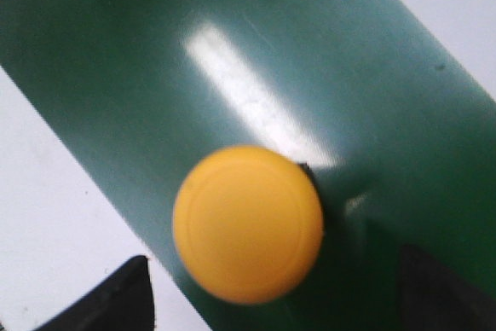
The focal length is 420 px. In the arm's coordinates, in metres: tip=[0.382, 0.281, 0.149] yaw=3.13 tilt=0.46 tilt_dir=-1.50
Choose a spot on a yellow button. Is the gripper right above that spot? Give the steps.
Yellow button: at (247, 217)
Going straight down, the gripper lands at: (280, 283)
Offset right in the picture ≈ -0.008 m
Offset up in the picture ≈ 0.018 m
Picture right, in the arm's axes = (cos(yaw), sin(yaw)) = (cos(3.13), sin(3.13)) = (-1.000, 0.012)
Picture up, in the arm's axes = (-sin(yaw), cos(yaw)) = (-0.012, -1.000)
Move = offset right × picture right + offset up × picture up = -0.008 × (-1.000, 0.012) + 0.018 × (-0.012, -1.000) = (0.008, -0.018) m
Goal = tip + move = (0.382, 0.281) + (0.008, -0.018) = (0.390, 0.263) m
Length of the move = √(0.008² + (-0.018)²) = 0.01970 m
Lined up (within 0.02 m)? 0.01970 < 0.02, so yes
